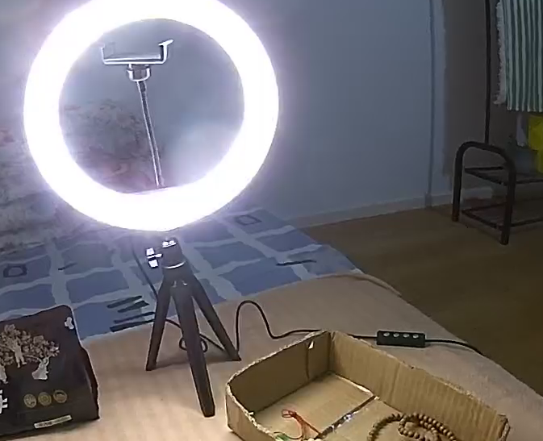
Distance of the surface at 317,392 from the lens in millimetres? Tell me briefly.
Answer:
The depth is 561 mm.
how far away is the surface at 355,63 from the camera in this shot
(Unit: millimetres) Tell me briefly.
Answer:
2034 mm.
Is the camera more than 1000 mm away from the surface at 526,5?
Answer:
Yes
